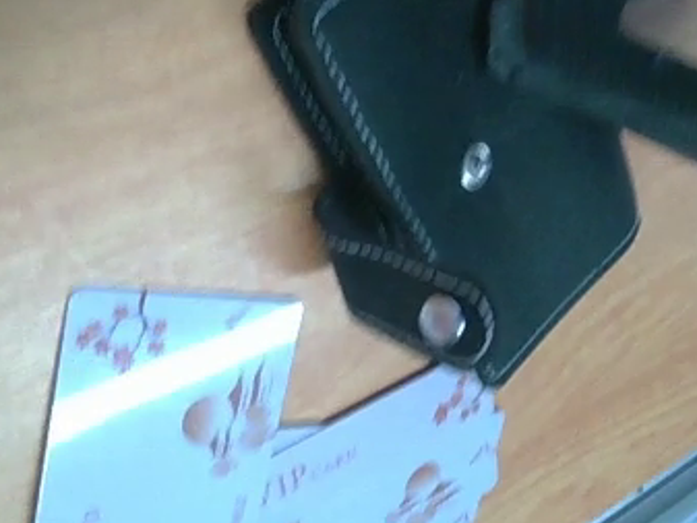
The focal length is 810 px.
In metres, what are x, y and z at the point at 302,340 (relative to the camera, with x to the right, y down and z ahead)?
(-0.011, 0.019, 0.192)

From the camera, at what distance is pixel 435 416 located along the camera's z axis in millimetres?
225

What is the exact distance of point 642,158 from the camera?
0.241 m

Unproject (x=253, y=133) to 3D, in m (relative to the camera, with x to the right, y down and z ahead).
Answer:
(-0.020, -0.026, 0.169)

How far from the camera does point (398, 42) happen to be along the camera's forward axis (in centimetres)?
16.1

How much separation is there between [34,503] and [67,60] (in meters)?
0.090

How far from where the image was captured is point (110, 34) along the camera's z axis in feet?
0.482

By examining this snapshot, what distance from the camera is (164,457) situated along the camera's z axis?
180 millimetres

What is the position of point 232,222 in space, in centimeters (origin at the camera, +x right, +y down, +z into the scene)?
(-2.4, -0.8, 17.2)

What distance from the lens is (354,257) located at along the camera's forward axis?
17.6 cm

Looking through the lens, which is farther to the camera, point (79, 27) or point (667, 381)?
point (667, 381)

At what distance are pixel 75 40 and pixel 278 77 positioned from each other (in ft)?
0.129

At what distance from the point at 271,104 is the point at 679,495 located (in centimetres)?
25.4

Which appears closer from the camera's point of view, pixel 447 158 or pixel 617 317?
pixel 447 158

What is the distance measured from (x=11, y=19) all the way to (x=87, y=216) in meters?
0.037

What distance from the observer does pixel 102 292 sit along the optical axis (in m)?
0.161

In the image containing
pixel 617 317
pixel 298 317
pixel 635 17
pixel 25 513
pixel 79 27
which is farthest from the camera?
pixel 617 317

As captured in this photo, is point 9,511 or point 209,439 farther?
point 209,439

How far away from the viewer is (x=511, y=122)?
7.14 inches

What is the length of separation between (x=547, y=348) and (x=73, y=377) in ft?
0.468

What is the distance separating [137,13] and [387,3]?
0.154ft

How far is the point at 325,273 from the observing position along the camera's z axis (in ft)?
0.623

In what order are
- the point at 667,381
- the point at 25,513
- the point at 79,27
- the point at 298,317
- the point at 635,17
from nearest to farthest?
the point at 79,27
the point at 25,513
the point at 298,317
the point at 635,17
the point at 667,381
